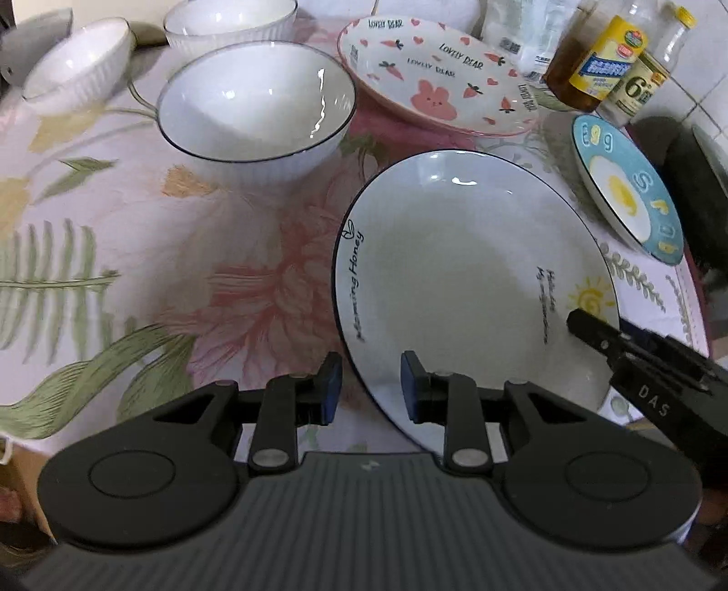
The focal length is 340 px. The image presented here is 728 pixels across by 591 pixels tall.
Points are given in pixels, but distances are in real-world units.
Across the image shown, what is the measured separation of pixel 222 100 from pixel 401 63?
0.612ft

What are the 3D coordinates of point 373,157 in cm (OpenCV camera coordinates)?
(0.4, -9.1, 24.0)

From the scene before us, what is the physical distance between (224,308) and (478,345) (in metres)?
0.15

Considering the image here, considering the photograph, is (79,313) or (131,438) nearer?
(131,438)

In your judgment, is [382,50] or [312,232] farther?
[382,50]

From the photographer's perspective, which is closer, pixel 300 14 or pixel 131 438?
pixel 131 438

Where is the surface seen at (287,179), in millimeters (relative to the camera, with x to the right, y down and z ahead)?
(-44, -56, 176)

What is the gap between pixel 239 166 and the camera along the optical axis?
0.489 feet

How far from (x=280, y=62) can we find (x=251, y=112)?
0.136 feet

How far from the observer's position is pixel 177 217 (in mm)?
193

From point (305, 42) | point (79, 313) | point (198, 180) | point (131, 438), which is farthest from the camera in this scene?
point (305, 42)

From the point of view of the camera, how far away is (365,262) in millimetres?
182

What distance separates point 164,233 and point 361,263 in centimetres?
12.8

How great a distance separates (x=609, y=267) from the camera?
0.26 m

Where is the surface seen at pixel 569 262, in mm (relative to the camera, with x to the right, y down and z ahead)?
(140, -13, 205)

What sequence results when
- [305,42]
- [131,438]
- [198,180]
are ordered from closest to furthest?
[131,438], [198,180], [305,42]

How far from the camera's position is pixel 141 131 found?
21.0cm

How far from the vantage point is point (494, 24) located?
28.5 centimetres

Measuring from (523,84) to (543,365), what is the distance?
0.28m

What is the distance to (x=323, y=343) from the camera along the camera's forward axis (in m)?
0.18

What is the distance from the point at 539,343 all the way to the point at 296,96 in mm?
231

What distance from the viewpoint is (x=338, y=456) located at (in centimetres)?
6.2

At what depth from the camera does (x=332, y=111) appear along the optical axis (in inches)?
7.71
